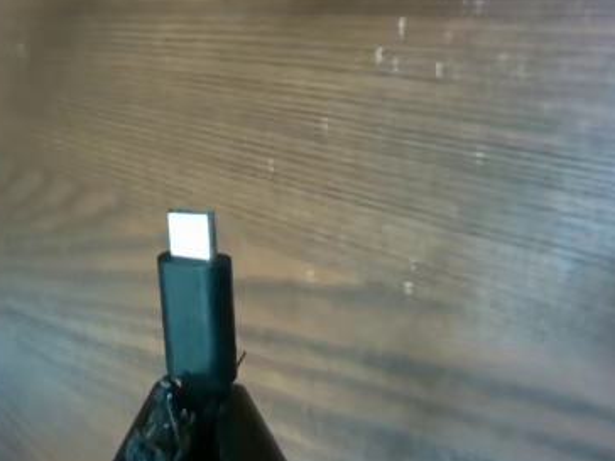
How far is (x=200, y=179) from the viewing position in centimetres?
20.8

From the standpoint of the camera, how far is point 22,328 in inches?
10.27

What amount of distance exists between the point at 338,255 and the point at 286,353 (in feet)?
0.122

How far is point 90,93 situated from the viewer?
0.248 m

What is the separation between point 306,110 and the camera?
187 mm

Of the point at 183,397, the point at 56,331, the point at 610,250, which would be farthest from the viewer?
the point at 56,331

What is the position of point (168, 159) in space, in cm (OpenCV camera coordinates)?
(-5.7, -2.9, 21.8)

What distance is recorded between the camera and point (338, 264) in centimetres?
17.6

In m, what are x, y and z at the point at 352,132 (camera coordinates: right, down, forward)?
(0.014, -0.031, 0.178)

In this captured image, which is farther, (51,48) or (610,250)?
(51,48)

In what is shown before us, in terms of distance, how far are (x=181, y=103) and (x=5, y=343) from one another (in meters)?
0.162

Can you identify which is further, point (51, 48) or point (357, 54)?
point (51, 48)

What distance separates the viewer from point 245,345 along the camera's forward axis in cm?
19.2

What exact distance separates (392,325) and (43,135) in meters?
0.203

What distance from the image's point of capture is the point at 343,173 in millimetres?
178

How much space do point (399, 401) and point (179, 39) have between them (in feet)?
0.526

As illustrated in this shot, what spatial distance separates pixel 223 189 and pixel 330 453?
96mm

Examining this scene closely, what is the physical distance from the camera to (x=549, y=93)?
151mm

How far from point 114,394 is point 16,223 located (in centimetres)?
11.4

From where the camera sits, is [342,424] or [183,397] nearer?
[183,397]

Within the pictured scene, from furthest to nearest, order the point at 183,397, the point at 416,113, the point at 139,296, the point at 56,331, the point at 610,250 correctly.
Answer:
the point at 56,331 → the point at 139,296 → the point at 416,113 → the point at 610,250 → the point at 183,397

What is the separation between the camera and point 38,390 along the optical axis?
250 mm

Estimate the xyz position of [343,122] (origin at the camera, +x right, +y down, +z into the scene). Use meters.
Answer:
(0.011, -0.035, 0.180)
